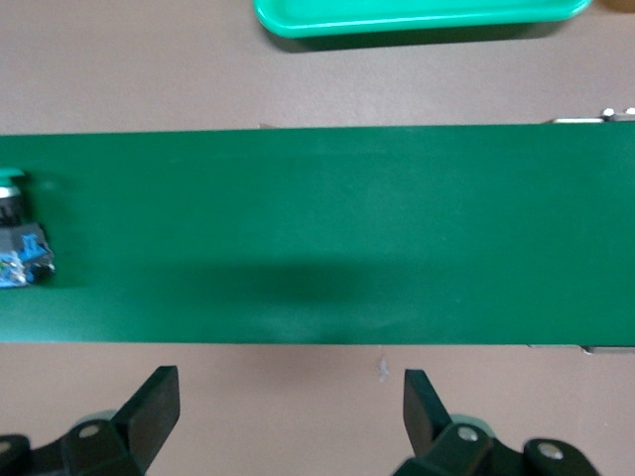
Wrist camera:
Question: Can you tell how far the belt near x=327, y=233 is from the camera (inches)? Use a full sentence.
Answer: The belt near x=327, y=233 has a depth from the camera of 10.2 in.

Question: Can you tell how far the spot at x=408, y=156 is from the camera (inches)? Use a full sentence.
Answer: The spot at x=408, y=156 has a depth from the camera of 9.9 in.

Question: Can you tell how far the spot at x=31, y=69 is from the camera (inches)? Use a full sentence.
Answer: The spot at x=31, y=69 has a depth from the camera of 12.9 in.

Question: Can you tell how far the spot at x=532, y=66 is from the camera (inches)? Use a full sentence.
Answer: The spot at x=532, y=66 has a depth from the camera of 12.0 in.

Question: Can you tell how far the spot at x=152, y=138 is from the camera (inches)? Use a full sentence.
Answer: The spot at x=152, y=138 has a depth from the camera of 10.1 in.

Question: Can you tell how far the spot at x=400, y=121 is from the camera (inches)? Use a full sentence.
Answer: The spot at x=400, y=121 has a depth from the camera of 12.5 in.

